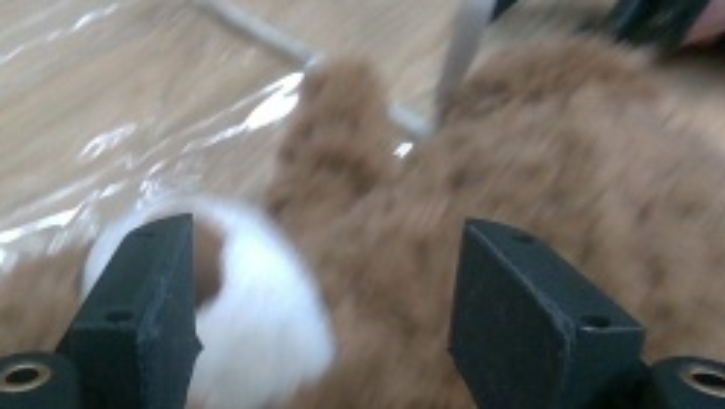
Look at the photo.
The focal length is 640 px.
The vector from the spot at (97,176) to the white muzzle @ (270,328) has a length of 0.209 meters.
Seen from the camera, the spot at (431,205) lies at a depth of 0.173 meters.
The camera is separated from the spot at (150,45) by 0.373 meters.
In this photo, of the spot at (97,176) and the white muzzle @ (270,328), the more distant one is the spot at (97,176).
Seen from the camera, the spot at (410,4) lies further off than the spot at (428,375) by about 0.291 meters.
